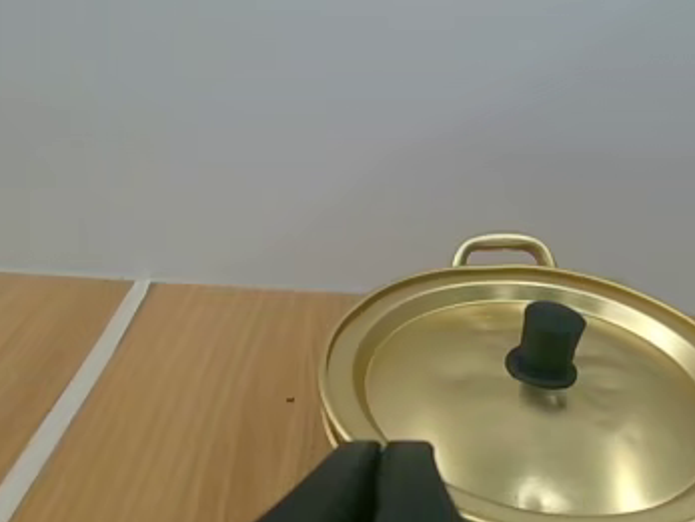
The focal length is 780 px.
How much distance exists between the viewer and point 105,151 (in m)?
0.479

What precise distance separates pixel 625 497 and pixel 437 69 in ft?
0.905

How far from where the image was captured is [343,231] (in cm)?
48.7

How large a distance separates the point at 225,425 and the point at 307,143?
0.172 metres

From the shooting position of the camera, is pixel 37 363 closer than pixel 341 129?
Yes

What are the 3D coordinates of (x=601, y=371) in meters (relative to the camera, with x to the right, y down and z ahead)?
(0.099, 0.043, 0.292)

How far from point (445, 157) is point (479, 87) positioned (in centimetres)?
4.6

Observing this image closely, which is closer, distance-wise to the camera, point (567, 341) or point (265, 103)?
point (567, 341)

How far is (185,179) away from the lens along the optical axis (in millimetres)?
482

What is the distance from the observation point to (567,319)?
0.277m

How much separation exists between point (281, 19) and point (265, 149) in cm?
7.5

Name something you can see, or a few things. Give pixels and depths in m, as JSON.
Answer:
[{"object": "pot", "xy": [543, 429], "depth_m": 0.259}]

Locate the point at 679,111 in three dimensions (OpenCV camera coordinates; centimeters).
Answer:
(19.4, -8.9, 43.5)

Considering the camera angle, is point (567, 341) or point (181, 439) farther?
point (181, 439)

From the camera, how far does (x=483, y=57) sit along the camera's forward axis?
433 mm

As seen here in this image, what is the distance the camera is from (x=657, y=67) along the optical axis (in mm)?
425

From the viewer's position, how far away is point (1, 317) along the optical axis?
18.50 inches

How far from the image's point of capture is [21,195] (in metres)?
0.495
